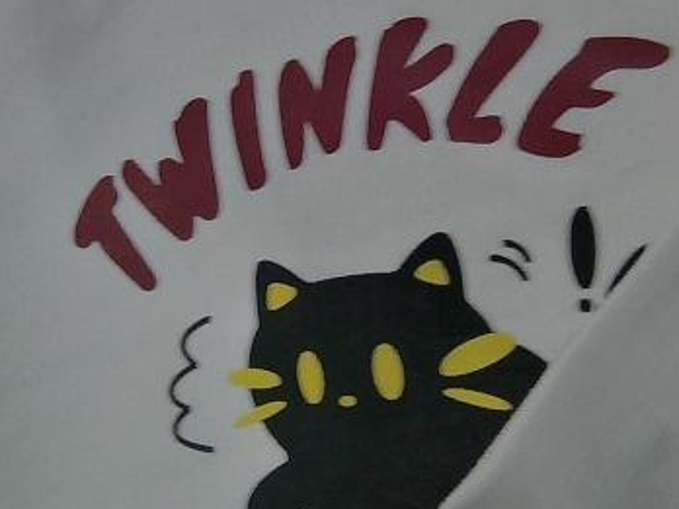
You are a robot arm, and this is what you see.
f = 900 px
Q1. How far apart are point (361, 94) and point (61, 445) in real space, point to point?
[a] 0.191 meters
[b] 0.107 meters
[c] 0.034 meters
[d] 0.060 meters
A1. a

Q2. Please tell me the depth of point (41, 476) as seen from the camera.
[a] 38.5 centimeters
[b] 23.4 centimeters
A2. a

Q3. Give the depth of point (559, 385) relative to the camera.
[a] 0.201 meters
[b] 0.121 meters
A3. a

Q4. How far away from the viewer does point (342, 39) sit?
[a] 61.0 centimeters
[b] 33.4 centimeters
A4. b

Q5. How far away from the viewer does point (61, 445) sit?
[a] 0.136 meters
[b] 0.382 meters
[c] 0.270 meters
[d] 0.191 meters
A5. b

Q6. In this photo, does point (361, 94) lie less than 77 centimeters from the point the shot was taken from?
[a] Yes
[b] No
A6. a

